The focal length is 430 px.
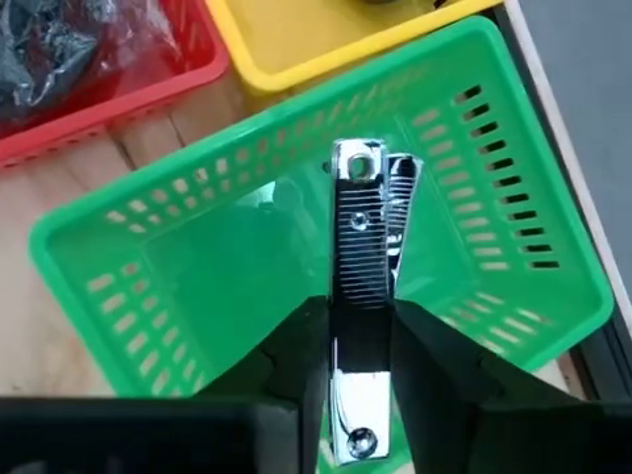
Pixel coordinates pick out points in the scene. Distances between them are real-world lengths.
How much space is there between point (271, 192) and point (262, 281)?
0.04 metres

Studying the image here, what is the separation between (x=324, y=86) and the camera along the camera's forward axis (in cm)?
12.8

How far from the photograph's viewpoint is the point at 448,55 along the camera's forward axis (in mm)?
144

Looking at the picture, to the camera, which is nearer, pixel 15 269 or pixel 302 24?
pixel 15 269

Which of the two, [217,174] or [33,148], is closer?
[33,148]

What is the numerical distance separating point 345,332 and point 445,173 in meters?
0.11

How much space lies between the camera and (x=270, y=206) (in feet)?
0.59

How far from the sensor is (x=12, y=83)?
13.6 centimetres

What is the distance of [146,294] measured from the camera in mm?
155

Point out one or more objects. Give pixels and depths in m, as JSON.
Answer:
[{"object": "silvery nail clipper", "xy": [360, 250], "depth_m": 0.097}, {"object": "green bin", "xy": [213, 265], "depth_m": 0.174}]

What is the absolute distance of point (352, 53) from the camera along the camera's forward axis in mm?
129

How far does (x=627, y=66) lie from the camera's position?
1.30m

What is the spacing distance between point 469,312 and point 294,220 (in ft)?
0.29

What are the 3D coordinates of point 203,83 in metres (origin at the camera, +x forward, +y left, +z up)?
(0.120, 0.032, 0.043)

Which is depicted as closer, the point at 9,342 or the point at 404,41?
the point at 404,41

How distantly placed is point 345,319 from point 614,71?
1.59 m

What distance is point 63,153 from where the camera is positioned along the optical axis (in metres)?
0.16

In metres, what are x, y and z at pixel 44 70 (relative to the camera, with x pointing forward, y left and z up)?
(0.138, 0.088, 0.054)
